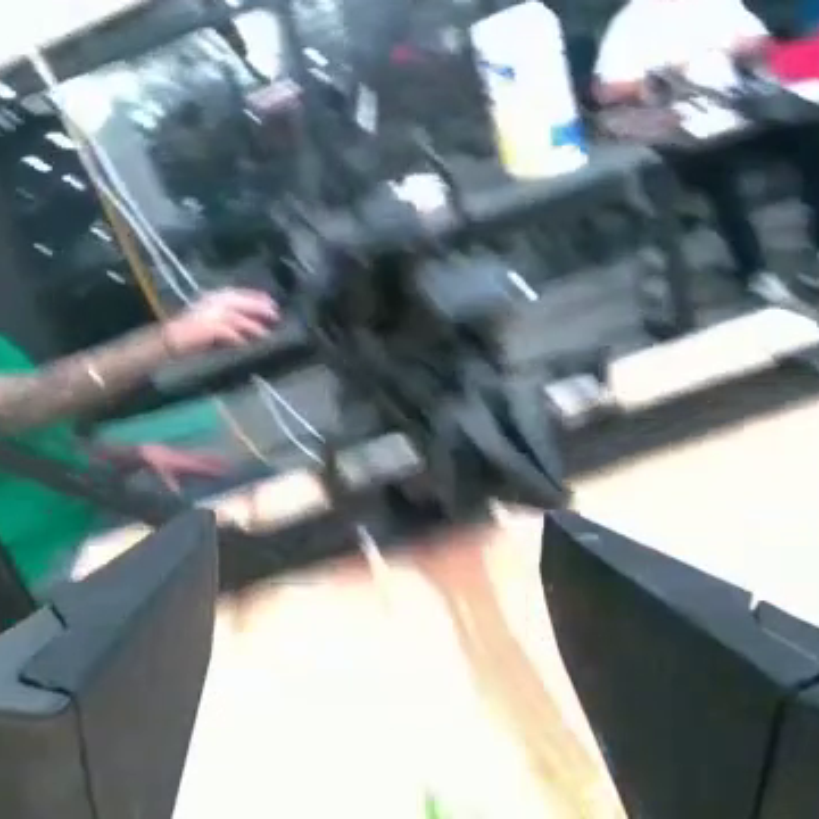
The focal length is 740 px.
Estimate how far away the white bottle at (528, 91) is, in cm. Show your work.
Actual size: about 11.8 cm
Endpoints: (489, 101), (570, 81)
Size in pixels = sqrt((570 - 489)^2 + (101 - 81)^2) = 83 px
Depth = focal length * actual size / size in pixels = 740 * 11.8 / 83 = 105.2 cm
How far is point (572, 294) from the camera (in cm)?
326.8
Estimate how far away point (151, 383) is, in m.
1.193
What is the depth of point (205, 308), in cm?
115.9
